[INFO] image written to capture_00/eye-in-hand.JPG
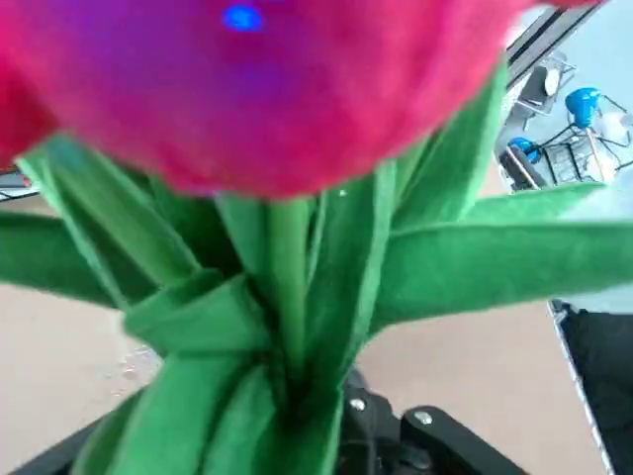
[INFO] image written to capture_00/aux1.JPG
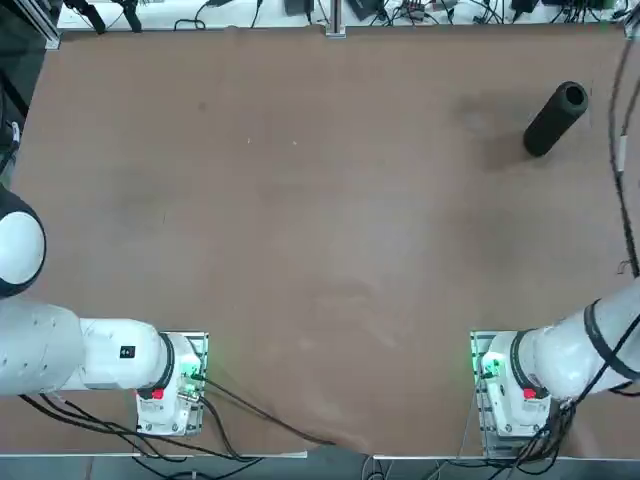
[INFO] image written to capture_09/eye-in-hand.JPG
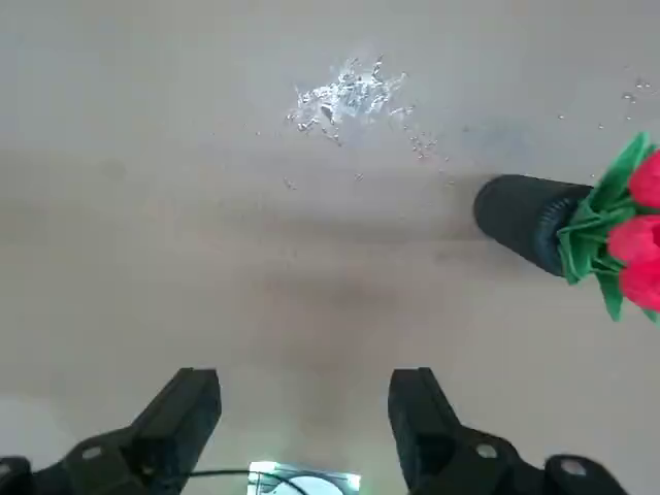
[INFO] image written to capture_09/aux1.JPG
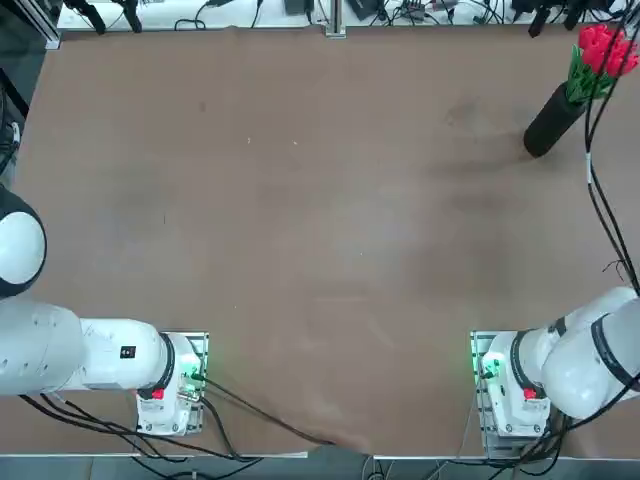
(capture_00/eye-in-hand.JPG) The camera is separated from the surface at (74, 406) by 23.1in.
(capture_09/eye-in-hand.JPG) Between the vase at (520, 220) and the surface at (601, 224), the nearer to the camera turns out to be the surface at (601, 224).
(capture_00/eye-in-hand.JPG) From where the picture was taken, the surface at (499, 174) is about 30.2in away.
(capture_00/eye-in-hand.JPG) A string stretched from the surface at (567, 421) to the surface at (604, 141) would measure 57.9in.
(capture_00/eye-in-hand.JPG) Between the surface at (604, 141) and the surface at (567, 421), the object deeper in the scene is the surface at (604, 141).
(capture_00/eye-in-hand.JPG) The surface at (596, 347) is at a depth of 35.2in.
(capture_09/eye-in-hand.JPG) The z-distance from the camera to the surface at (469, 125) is 21.8in.
